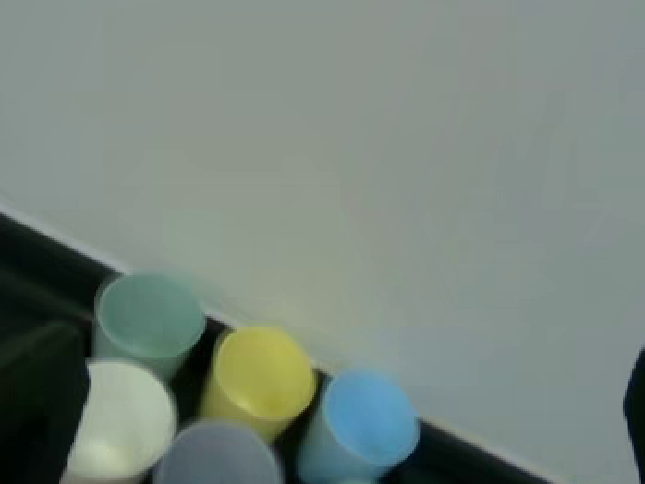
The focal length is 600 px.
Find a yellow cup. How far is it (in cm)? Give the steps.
Location: (259, 387)
Endpoints: (213, 362), (311, 399)
Size in pixels = √((311 - 213)² + (399 - 362)²) = 105 px
Physical size ≈ 7.5 cm
Depth = focal length · physical size / size in pixels = 600 · 7.5 / 105 = 42.9 cm
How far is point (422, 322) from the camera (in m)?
0.43
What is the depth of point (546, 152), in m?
0.36
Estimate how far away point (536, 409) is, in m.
0.45
